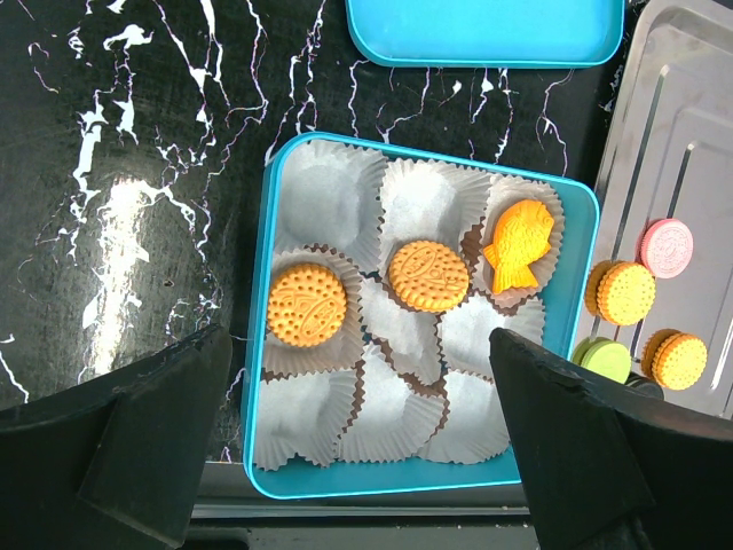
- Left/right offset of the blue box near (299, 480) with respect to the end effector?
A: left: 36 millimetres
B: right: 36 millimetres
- A
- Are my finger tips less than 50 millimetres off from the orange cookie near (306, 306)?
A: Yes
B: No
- B
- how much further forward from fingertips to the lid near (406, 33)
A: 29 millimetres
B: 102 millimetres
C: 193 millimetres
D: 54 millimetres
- C
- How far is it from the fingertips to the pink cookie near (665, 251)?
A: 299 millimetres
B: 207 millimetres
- A
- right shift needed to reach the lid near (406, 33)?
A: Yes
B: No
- A
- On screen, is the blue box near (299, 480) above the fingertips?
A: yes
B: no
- B
